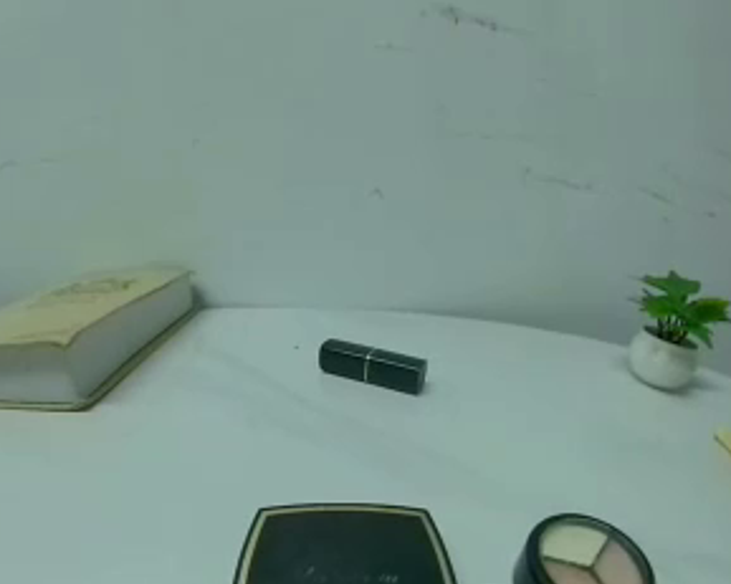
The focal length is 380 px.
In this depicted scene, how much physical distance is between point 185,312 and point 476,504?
0.350m

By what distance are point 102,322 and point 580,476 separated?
0.304 metres

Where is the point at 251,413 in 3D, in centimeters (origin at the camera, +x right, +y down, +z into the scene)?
(-6.7, 6.8, 20.9)

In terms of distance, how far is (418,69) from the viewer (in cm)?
38.5

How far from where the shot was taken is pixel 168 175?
0.385 metres

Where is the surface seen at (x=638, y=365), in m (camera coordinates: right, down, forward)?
(0.243, 0.051, 0.297)

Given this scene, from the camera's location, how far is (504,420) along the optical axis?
218 millimetres

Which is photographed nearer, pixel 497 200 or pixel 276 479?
pixel 276 479

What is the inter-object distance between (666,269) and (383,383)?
0.451m

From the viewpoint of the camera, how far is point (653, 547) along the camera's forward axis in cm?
11.8

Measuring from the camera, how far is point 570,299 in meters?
0.449

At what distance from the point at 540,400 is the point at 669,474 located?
3.85 inches

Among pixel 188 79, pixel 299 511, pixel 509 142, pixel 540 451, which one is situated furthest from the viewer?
pixel 509 142

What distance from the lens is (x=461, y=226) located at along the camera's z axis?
1.384 ft

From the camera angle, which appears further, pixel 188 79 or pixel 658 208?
pixel 658 208

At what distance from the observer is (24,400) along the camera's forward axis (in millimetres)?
192

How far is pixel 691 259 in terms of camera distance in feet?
1.482
